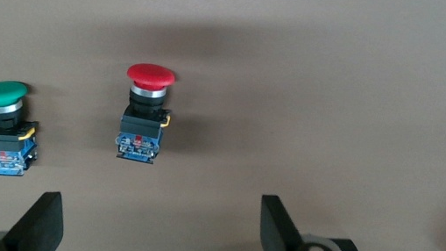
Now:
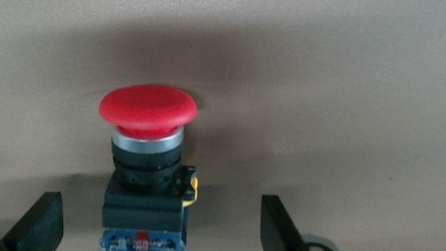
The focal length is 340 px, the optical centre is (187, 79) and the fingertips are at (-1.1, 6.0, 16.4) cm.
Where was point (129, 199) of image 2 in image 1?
[134, 118]
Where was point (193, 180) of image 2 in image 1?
[167, 116]
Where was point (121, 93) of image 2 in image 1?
[138, 66]
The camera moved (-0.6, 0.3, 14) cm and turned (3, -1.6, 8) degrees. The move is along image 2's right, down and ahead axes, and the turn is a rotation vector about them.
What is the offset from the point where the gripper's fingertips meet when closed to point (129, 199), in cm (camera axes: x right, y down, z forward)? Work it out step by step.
Match in image 1: (134, 118)
Lens distortion: small
Without the rotation = (134, 118) rotated by (-3, 1.6, -8) degrees = (150, 142)
Shift in y = 142 − 199 = -57 px
Pixels from centre = 142 − 79 = 63 px
Depth = (focal length × move down − pixels from centre × move ahead) / shift = (340 × 0.3 − 63 × 14) / (-57) = (102 − 882) / (-57) = -780 / (-57) = 13.7 cm
Right of the camera = (x − centre x) × depth / focal length = (129 − 187) × 13.7 / 340 = -2.3 cm
Down from the camera = (y − centre y) × depth / focal length = (199 − 79) × 13.7 / 340 = 4.8 cm
From the fingertips = (right, down, depth) − fingertips = (-2.3, 4.8, 13.7) − (-1.1, 6.0, 16.4) = (-1.2, -1.2, -2.7) cm
Between the fingers? maybe
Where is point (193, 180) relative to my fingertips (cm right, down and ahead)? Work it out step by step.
Match in image 1: (167, 116)
Lens distortion: small
Without the rotation = (167, 116) rotated by (-3, 1.6, -8) degrees = (183, 136)
Shift in y = 136 − 180 = -44 px
Pixels from centre = 136 − 79 = 57 px
Depth = (focal length × move down − pixels from centre × move ahead) / shift = (340 × 0.3 − 57 × 14) / (-44) = (102 − 798) / (-44) = -696 / (-44) = 15.8 cm
Right of the camera = (x − centre x) × depth / focal length = (193 − 187) × 15.8 / 340 = 0.3 cm
Down from the camera = (y − centre y) × depth / focal length = (180 − 79) × 15.8 / 340 = 4.7 cm
From the fingertips = (right, down, depth) − fingertips = (0.3, 4.7, 15.8) − (-1.1, 6.0, 16.4) = (1.4, -1.3, -0.6) cm
Between the fingers? maybe
